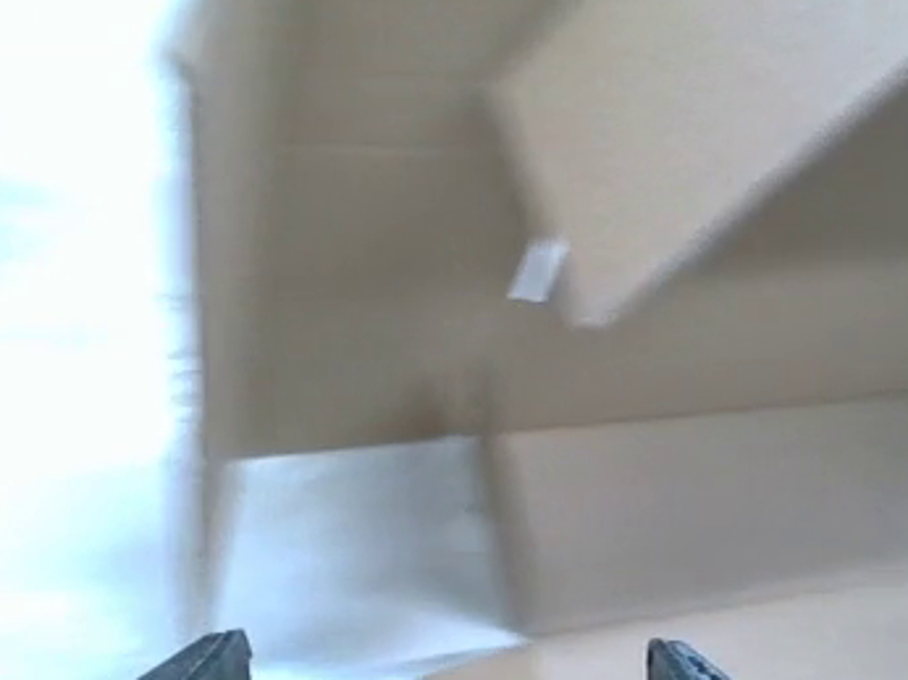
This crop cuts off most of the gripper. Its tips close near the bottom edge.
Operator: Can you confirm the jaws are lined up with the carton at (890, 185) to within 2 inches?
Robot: no
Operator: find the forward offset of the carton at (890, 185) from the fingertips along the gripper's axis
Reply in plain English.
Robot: 4.5 inches along the approach axis.
